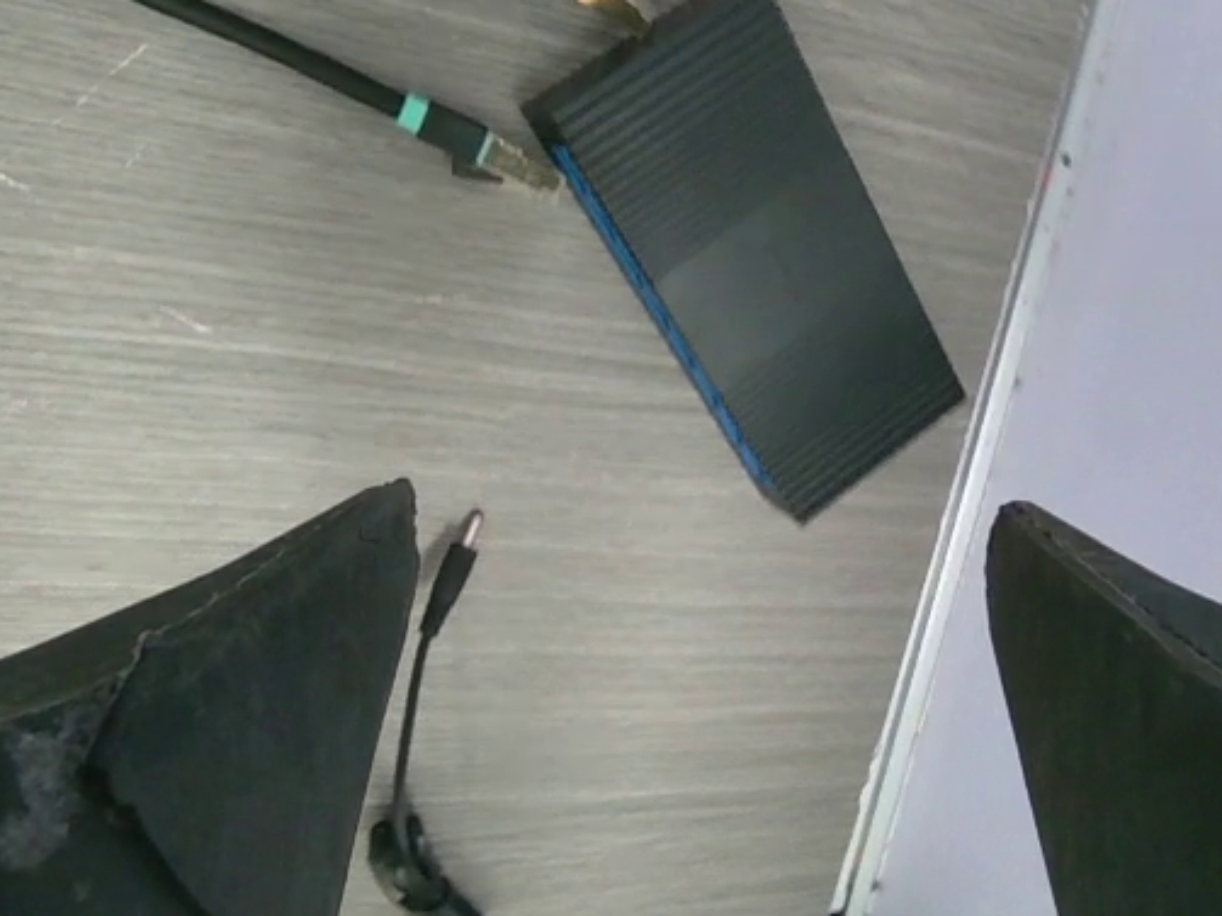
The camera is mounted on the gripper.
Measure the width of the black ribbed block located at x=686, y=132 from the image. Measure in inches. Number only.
2.7
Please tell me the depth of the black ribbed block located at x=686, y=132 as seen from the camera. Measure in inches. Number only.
10.6
